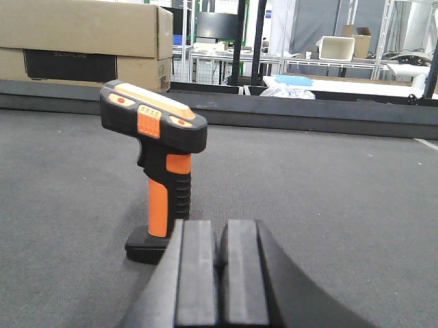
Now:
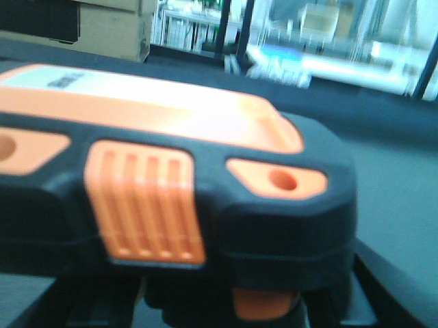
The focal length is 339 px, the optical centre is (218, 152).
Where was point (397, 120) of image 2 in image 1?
[364, 117]
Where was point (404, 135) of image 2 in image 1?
[373, 129]
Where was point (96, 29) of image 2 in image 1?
[128, 72]
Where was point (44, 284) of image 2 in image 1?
[101, 196]
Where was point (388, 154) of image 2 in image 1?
[356, 144]
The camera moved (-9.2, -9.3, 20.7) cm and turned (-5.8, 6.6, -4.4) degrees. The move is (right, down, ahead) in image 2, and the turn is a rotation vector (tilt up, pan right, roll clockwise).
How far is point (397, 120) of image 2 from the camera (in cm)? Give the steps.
Same point in image 1: (364, 117)
Lens distortion: small
Corrected for the turn = (364, 117) rotated by (5.8, -6.6, 4.4) degrees = (325, 94)
Parallax in x = 325 - 397 = -72 px
Pixels from centre = 325 - 218 = 107 px
Depth = (focal length × move right - pixels from centre × move ahead) / parallax = (339 × (-9.2) - 107 × 20.7) / (-72) = (-3118.8 - 2214.9) / (-72) = -5333.7 / (-72) = 74.1 cm
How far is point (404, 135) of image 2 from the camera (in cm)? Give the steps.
Same point in image 1: (373, 129)
Lens distortion: small
Corrected for the turn = (373, 129) rotated by (5.8, -6.6, 4.4) degrees = (332, 106)
Parallax in x = 332 - 404 = -72 px
Pixels from centre = 332 - 218 = 114 px
Depth = (focal length × move right - pixels from centre × move ahead) / parallax = (339 × (-9.2) - 114 × 20.7) / (-72) = (-3118.8 - 2359.8) / (-72) = -5478.6 / (-72) = 76.1 cm
